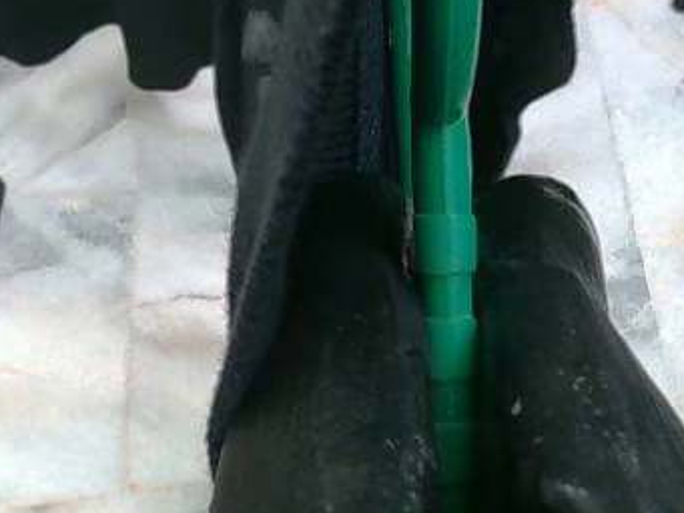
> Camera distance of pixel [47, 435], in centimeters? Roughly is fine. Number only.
86
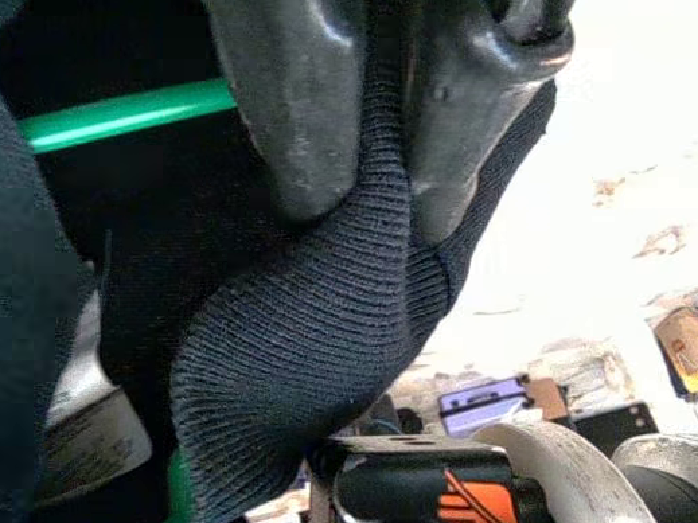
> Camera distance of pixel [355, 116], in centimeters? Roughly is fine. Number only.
6
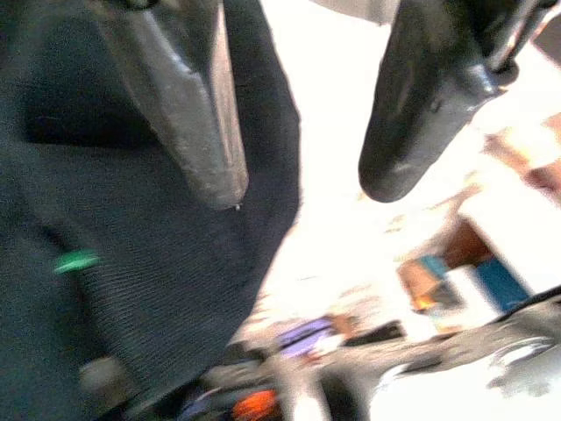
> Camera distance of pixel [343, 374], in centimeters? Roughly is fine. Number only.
15
